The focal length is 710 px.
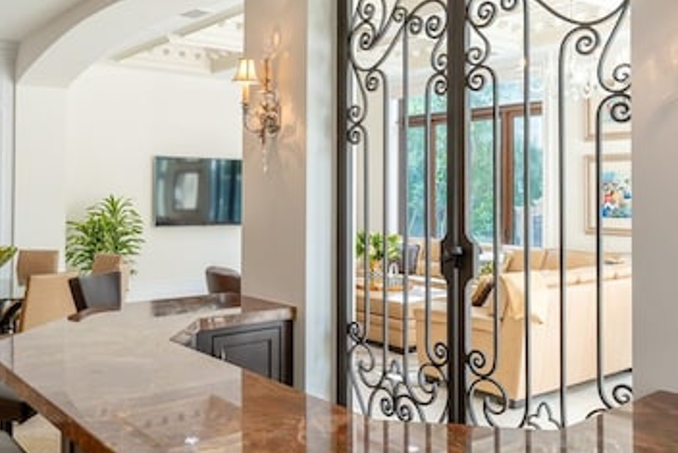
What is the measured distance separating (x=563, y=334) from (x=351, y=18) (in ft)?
5.82

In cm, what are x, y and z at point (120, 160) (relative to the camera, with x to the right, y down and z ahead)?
(-268, -80, 855)

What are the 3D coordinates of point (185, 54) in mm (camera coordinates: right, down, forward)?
(-1910, -2118, 8777)

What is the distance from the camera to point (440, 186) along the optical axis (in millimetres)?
3022

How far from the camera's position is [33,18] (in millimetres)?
6126

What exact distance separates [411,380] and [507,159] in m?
1.05

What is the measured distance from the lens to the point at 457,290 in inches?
114

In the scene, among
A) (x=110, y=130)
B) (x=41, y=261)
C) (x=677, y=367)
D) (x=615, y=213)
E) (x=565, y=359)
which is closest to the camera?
(x=677, y=367)

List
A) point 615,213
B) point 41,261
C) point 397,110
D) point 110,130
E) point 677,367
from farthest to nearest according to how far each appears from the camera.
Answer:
point 110,130 > point 41,261 > point 615,213 > point 397,110 > point 677,367

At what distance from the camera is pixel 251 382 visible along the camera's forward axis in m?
1.82

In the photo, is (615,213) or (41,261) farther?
(41,261)

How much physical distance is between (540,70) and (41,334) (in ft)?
7.37

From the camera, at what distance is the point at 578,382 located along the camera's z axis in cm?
281

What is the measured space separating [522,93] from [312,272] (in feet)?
4.08

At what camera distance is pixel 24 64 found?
22.8ft

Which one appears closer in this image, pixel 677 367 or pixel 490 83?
pixel 677 367

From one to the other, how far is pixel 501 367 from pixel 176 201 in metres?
6.38

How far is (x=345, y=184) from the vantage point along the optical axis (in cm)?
344

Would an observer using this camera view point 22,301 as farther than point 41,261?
No

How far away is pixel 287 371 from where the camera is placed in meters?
3.38

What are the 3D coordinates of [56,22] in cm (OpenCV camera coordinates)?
(-246, -178, 608)

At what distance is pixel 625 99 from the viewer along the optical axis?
239 centimetres

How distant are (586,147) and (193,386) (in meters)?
4.85
